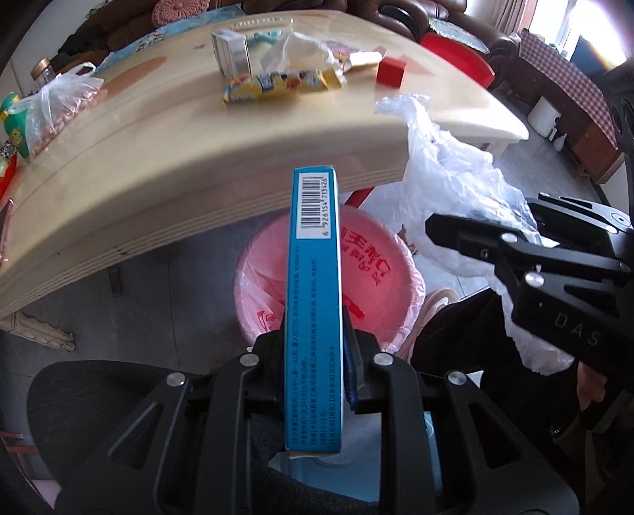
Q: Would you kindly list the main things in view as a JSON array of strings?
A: ["table", "blue box", "bin with a pink liner", "plastic bags", "yellow snack package", "small red box", "black gripper", "sofas", "window"]
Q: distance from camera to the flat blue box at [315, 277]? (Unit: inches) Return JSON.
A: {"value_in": 3.2}
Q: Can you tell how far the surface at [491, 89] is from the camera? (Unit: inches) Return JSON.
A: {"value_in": 53.6}
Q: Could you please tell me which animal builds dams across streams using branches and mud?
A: The beaver
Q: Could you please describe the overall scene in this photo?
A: The photo looks down on a room with a cream-coloured table holding small packages and plastic bags. Black gripper parts are in the foreground, along with a slim carton, and a lined bin stands on the grey floor below. Dark sofas and a bright window are in the background.
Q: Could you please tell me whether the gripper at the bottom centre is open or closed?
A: Closed around a box
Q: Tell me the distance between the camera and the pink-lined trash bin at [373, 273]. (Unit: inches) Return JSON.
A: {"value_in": 17.1}
